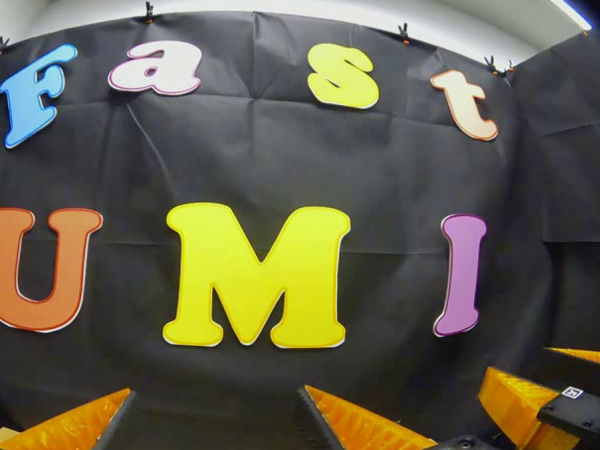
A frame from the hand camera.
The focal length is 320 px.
the point at (x=252, y=310) further from lens than the point at (x=353, y=190)
A) No
B) Yes
-> A) No
What's the straight distance from the point at (x=353, y=190) over to the point at (x=259, y=170)?
A) 908 mm
B) 87 mm
C) 416 mm
D) 191 mm
-> D) 191 mm
Quick check: how far is the point at (x=252, y=310) from the point at (x=340, y=191)?
A) 674 mm
B) 305 mm
C) 454 mm
-> B) 305 mm
How much distance separates the camera from the point at (x=340, y=191)?
A) 375 mm
B) 229 mm
C) 613 mm
-> C) 613 mm
Who's farther from the camera here, the point at (x=129, y=333) or the point at (x=259, y=170)?
A) the point at (x=129, y=333)
B) the point at (x=259, y=170)
-> B) the point at (x=259, y=170)
So how far away from us is the point at (x=453, y=346) in this picture?
A) 619 mm
B) 307 mm
C) 436 mm
D) 216 mm
-> A) 619 mm
Depth estimate for the point at (x=48, y=310), please.
A) 606 mm
B) 281 mm
C) 413 mm
D) 192 mm
-> C) 413 mm
Could you tell me how far apart the point at (x=48, y=310) and the point at (x=129, y=333) really are?
A) 507 mm
B) 873 mm
C) 171 mm
D) 295 mm
-> C) 171 mm
